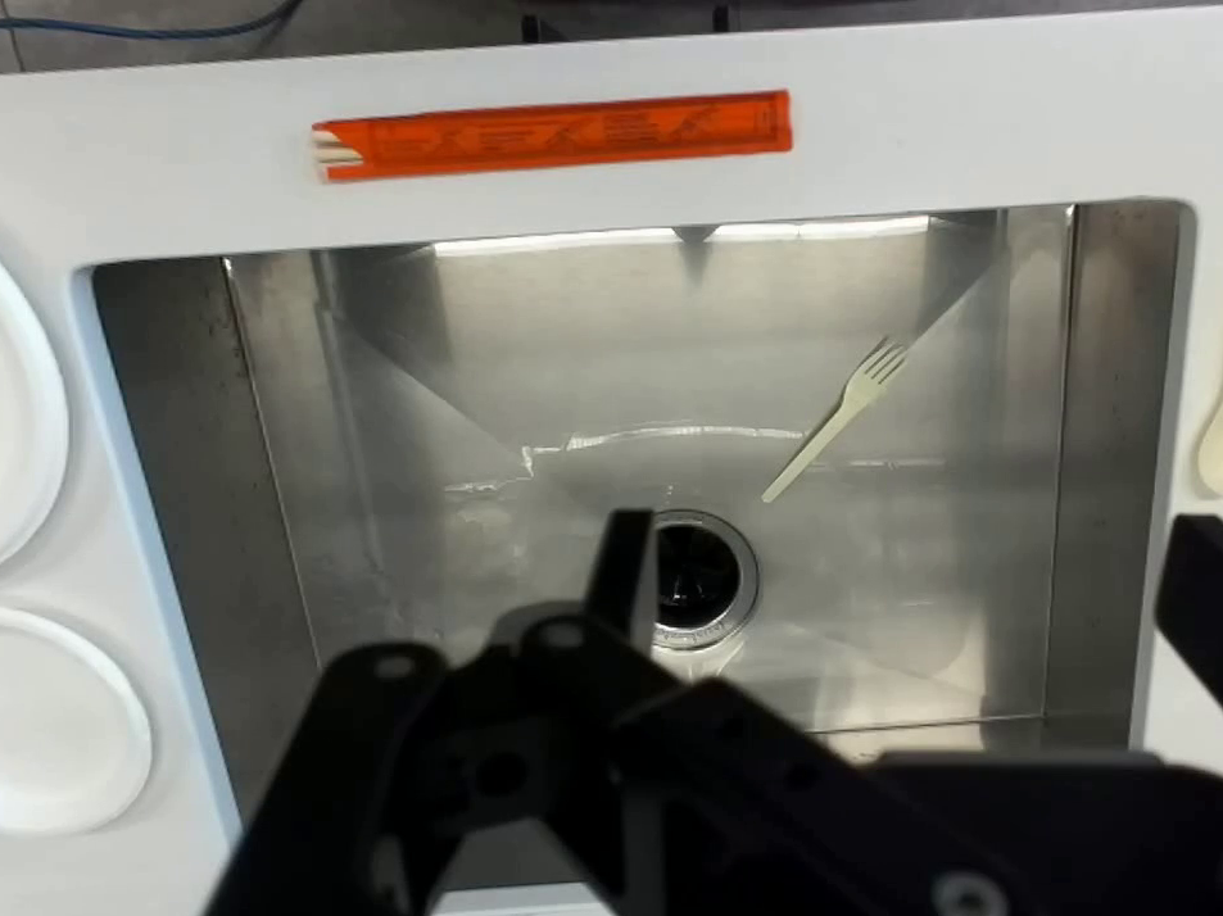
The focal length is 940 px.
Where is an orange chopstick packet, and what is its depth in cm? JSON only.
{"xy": [557, 134], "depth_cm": 44.1}
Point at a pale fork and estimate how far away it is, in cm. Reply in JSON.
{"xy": [839, 417], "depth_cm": 66.8}
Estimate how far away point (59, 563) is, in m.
0.514
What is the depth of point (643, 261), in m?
0.627
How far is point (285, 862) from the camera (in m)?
0.080
